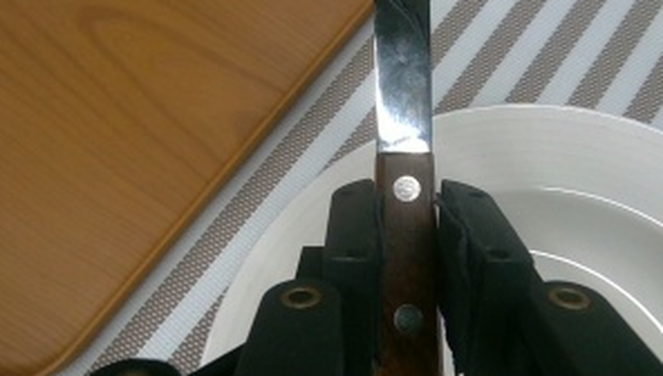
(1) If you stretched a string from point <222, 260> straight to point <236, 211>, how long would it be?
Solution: ~0.021m
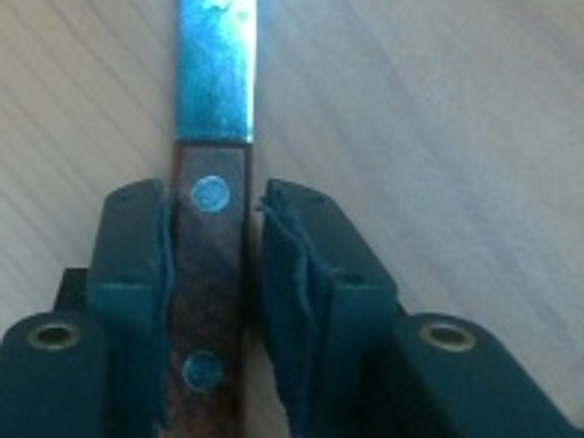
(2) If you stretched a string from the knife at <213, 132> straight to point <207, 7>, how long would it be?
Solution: ~0.023m
